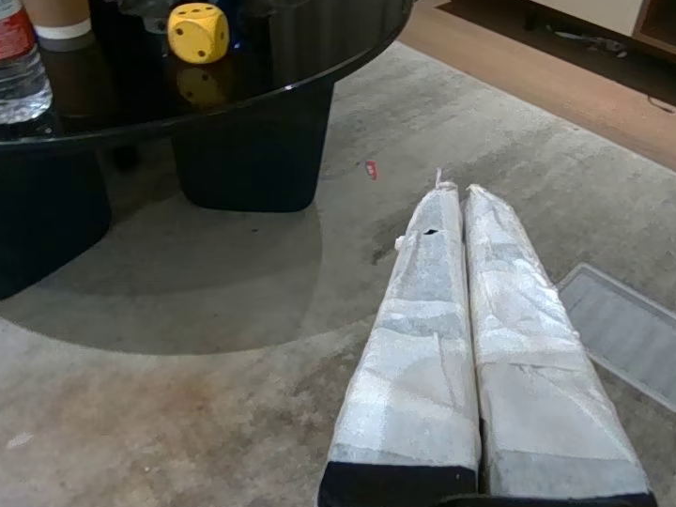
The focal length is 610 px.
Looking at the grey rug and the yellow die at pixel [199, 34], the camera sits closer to the yellow die.
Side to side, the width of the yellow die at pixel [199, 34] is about six centimetres.
